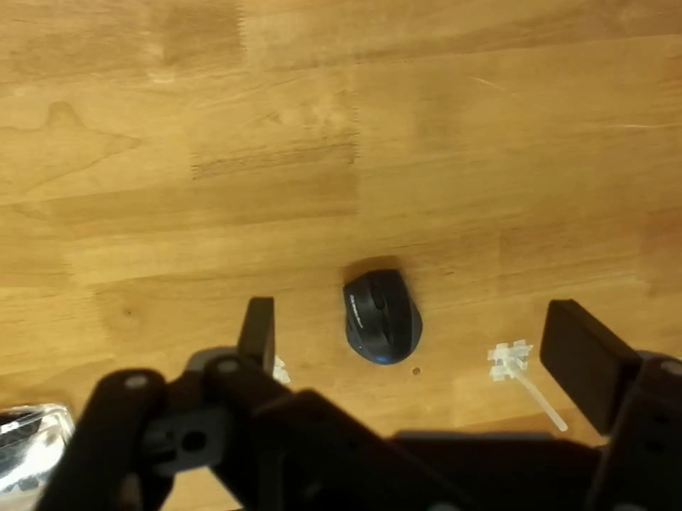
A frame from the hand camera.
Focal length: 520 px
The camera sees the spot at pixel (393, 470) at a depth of 7.7 centimetres.
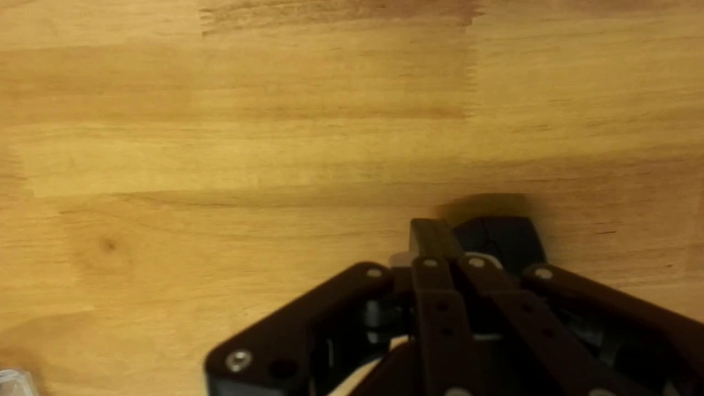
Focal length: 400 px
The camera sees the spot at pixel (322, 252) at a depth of 24.1 centimetres.
